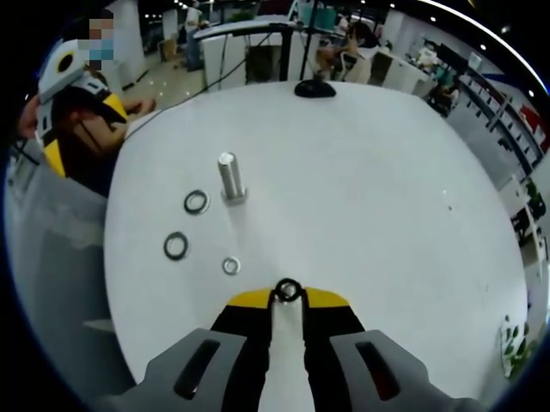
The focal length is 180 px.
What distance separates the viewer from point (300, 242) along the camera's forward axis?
201mm

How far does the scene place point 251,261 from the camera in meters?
0.19

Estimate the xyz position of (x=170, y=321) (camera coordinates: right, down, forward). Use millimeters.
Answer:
(-120, 122, 143)

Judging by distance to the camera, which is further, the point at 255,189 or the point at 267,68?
the point at 267,68

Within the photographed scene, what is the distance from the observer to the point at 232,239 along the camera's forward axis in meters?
0.20

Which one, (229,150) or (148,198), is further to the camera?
(229,150)

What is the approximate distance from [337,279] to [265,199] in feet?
0.42

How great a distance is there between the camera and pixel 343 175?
0.26 m

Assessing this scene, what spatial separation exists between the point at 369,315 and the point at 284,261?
11.9 cm

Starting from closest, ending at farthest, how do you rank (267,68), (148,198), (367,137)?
(148,198) → (367,137) → (267,68)

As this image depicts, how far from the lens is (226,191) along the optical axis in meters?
0.20

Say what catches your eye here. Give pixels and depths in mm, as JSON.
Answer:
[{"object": "small washer", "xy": [287, 289], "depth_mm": 131}]

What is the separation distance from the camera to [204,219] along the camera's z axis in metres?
0.21

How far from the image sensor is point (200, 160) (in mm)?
251

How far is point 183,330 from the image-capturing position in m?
0.14

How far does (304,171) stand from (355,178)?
79 millimetres

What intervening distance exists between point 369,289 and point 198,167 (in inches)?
10.99

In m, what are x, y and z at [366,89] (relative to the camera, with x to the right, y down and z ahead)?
(0.288, -0.406, 0.468)
